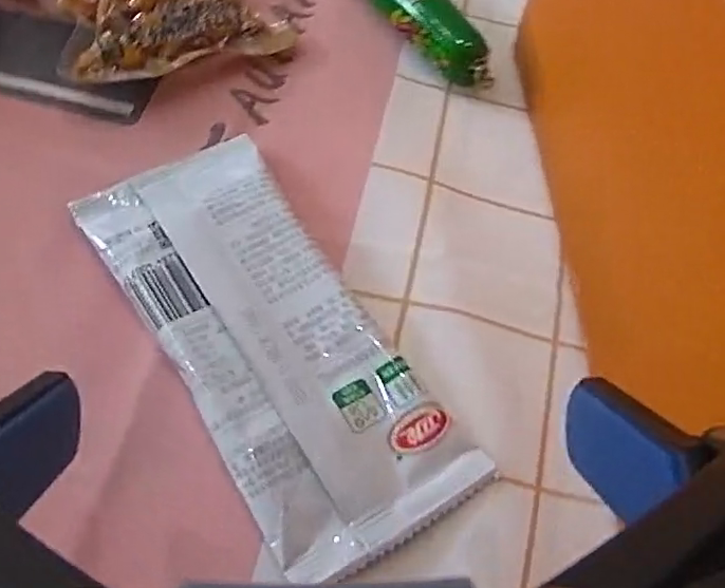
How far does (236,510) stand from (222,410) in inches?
1.05

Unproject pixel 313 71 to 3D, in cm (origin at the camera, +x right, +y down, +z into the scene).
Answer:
(-1.8, -8.2, 28.3)

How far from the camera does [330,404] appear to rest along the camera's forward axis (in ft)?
0.69

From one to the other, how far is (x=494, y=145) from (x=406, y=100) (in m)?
0.04

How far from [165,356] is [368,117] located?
0.371ft

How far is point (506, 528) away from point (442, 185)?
11.6 cm

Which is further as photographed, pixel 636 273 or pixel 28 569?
pixel 636 273

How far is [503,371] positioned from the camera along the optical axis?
231 millimetres

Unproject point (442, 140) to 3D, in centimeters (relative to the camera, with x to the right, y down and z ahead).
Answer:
(2.8, -5.3, 27.4)

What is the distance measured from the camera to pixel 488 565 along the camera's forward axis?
0.20m

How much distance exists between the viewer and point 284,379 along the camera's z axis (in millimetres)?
211

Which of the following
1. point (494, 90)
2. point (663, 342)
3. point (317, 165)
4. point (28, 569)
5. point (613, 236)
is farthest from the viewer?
point (494, 90)

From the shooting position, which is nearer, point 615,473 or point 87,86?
point 615,473

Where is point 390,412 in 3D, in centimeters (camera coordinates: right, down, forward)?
(0.8, 3.2, 21.4)

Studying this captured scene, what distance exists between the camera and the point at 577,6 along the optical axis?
0.782ft

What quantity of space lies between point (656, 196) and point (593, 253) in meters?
0.04

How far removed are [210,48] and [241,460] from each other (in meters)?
0.15

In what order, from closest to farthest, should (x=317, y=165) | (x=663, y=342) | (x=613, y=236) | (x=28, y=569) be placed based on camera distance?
(x=28, y=569)
(x=663, y=342)
(x=613, y=236)
(x=317, y=165)

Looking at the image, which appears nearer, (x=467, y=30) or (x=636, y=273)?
(x=636, y=273)

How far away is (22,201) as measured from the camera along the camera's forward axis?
0.24 metres

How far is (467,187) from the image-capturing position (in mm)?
265

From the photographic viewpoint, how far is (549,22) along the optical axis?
26.4 centimetres

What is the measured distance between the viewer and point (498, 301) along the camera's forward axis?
244 mm
